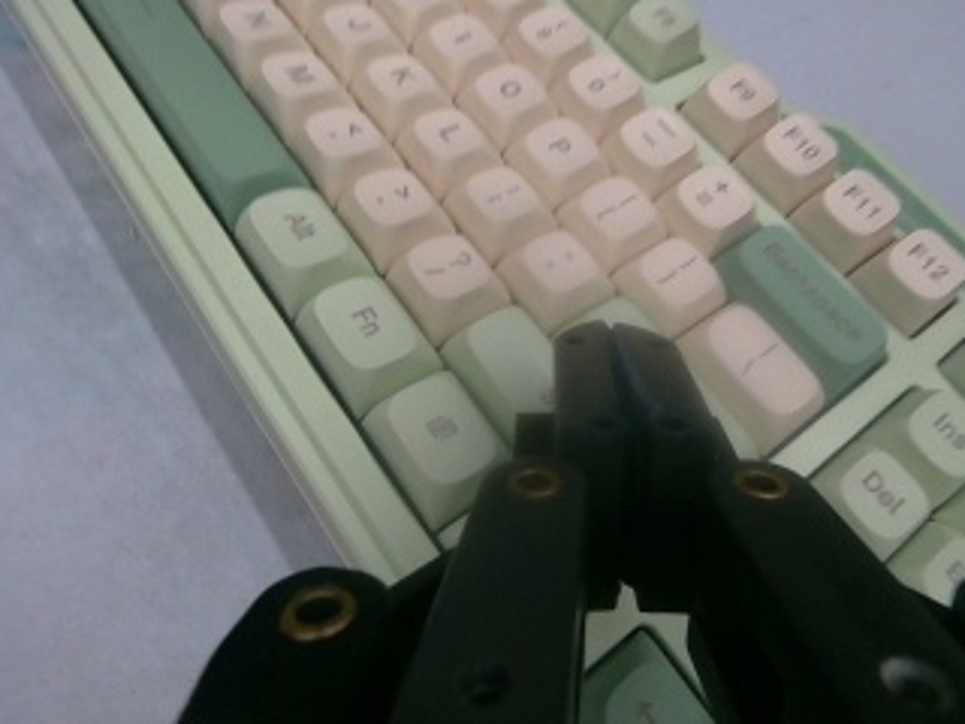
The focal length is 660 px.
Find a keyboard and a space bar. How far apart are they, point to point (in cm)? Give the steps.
Keyboard: at (432, 179), depth ≈ 13.3 cm
Space bar: at (230, 152), depth ≈ 12.5 cm
Gap across the image ≈ 3.7 cm
Depth gap = 13.3 - 12.5 = 0.8 cm
Straight-line distance = sqrt(gap across the image^2 + depth gap^2) = sqrt(3.7^2 + 0.8^2) = 3.8 cm
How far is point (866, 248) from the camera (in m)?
0.14
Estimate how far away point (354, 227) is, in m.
0.12
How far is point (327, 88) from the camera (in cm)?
13.6
